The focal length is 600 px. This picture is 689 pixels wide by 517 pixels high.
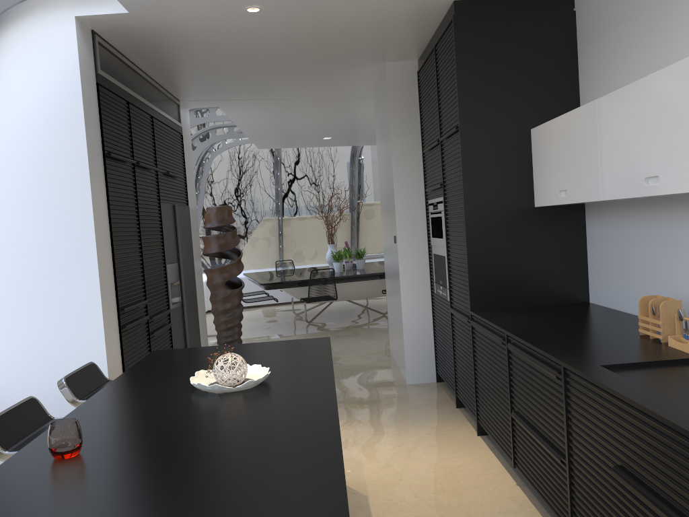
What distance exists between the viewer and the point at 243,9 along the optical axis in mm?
3793

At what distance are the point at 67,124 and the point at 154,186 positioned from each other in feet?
4.57

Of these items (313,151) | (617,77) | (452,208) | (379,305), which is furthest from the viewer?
(313,151)

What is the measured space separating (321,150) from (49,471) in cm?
1040

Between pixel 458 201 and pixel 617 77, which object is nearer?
pixel 617 77

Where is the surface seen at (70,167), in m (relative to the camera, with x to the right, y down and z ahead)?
(-1.73, -0.57, 3.76)

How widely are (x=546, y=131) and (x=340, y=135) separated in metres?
5.97

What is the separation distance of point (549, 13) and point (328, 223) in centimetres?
606

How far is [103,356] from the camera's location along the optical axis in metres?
3.83

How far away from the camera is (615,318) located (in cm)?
336

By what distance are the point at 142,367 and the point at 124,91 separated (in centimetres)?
248

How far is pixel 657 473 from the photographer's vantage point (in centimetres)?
184

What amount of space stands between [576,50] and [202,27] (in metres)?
2.52

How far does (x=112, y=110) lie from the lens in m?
4.25

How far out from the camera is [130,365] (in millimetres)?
4219

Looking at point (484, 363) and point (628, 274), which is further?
point (484, 363)

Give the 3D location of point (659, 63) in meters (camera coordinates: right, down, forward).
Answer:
(1.60, -0.99, 3.04)

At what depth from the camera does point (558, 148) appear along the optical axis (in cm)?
352

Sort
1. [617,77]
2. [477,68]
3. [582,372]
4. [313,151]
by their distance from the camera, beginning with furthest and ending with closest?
[313,151], [477,68], [617,77], [582,372]

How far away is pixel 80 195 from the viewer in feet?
12.4

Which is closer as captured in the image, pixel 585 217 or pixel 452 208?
pixel 585 217

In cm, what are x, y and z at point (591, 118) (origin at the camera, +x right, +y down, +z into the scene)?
(128, -72, 308)

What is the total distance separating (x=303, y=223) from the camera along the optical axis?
477 inches
